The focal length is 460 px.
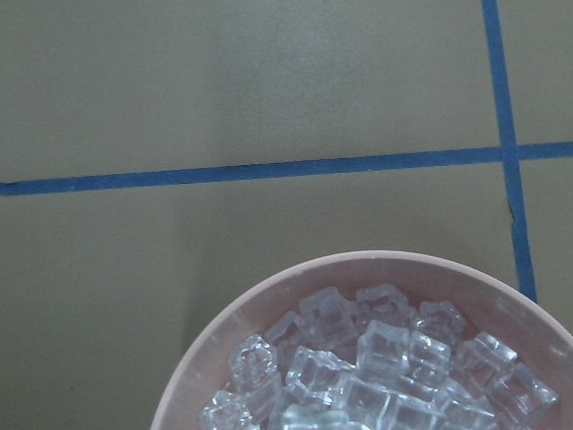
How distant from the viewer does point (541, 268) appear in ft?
0.940

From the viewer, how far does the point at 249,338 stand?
24.1cm

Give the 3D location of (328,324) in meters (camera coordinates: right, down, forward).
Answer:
(0.022, 0.057, 0.240)

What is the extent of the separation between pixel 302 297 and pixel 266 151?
0.364 feet

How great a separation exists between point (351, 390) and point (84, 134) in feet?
0.787

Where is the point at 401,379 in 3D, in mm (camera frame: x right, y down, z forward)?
(57, 82, 227)

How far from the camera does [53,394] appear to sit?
0.953 ft

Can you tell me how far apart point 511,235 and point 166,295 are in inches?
8.78

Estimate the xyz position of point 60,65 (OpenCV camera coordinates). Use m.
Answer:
(-0.161, -0.107, 0.325)

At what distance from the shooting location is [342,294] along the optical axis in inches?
9.53

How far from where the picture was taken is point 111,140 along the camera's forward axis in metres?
0.314

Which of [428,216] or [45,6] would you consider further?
[45,6]

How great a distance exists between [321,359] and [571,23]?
0.277 m

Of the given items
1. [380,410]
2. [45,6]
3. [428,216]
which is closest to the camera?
[380,410]

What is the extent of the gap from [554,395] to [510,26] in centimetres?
23.4

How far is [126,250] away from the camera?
0.302 metres

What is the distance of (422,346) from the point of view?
232 mm

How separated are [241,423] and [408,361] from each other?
91mm

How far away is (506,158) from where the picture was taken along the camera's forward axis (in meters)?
0.298

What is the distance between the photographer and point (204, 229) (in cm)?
30.1

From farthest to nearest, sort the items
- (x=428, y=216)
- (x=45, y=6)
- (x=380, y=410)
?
(x=45, y=6) → (x=428, y=216) → (x=380, y=410)

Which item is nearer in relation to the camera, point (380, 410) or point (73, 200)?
point (380, 410)
